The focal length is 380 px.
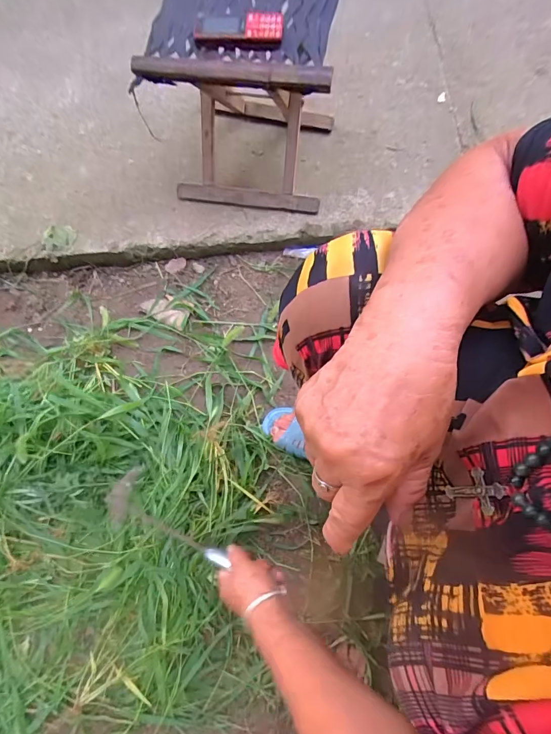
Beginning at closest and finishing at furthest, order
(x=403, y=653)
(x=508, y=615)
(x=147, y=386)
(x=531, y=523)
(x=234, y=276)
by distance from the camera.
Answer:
(x=508, y=615) → (x=531, y=523) → (x=403, y=653) → (x=147, y=386) → (x=234, y=276)

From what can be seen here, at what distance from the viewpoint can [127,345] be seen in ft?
2.487

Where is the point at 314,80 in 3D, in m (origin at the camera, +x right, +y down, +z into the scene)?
(0.053, -0.398, 0.591)

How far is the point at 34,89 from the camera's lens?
39.53 inches

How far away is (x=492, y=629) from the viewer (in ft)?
0.584

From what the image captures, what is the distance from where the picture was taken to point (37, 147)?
36.56 inches

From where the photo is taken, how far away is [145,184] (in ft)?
2.823

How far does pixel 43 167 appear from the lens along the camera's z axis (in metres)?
0.895

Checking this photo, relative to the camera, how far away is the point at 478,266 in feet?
0.789

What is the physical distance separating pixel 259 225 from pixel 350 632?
758mm

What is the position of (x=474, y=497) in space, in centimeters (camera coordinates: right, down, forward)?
(12.5, 8.4, 23.5)

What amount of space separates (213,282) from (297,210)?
0.222m

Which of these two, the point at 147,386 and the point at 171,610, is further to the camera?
the point at 147,386

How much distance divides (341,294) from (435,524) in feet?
0.586

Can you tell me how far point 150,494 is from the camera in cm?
62.1

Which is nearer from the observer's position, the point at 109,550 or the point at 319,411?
the point at 319,411

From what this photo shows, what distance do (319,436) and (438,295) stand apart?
99 millimetres

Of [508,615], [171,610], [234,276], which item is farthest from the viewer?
[234,276]

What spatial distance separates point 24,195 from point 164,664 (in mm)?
968

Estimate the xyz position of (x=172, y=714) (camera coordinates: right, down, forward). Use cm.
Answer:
(-15.3, 51.6, 50.2)

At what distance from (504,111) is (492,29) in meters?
0.235

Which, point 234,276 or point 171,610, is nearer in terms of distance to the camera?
point 171,610

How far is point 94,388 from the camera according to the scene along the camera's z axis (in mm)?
710
